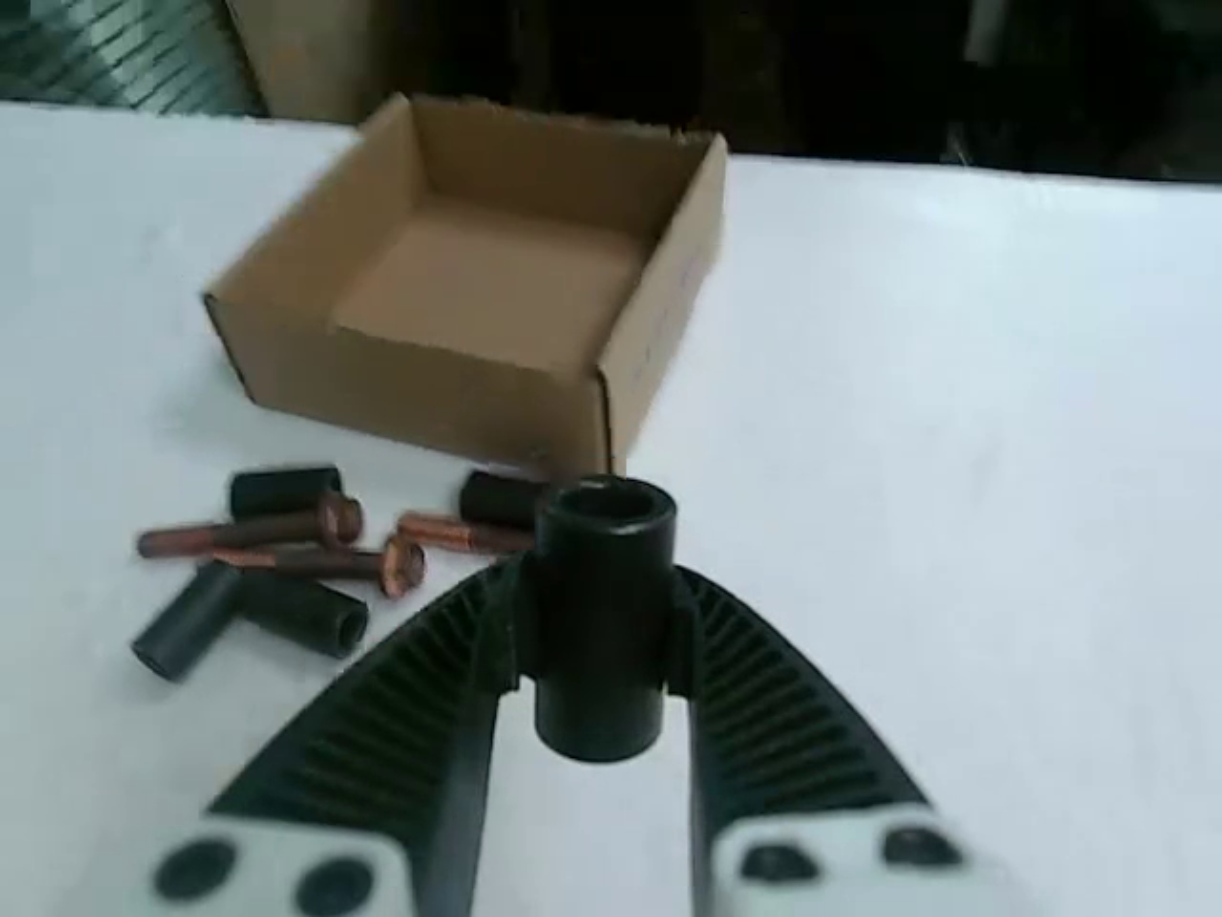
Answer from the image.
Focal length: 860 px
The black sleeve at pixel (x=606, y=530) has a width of 21 millimetres.
